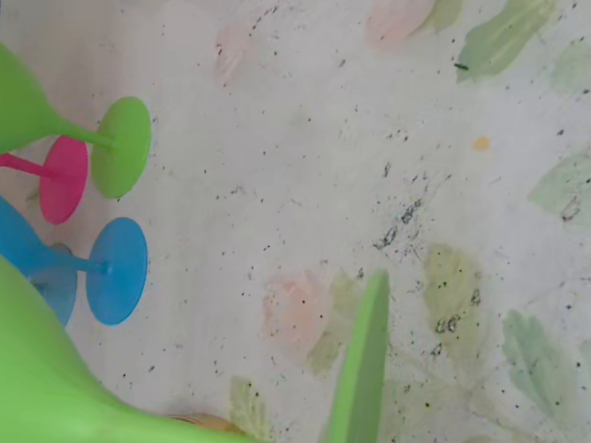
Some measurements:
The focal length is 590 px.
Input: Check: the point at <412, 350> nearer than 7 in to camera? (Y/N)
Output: N
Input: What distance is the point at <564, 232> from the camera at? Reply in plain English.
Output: Close to 9.6 in.
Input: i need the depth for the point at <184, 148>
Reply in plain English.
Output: Somewhere near 16.5 in.
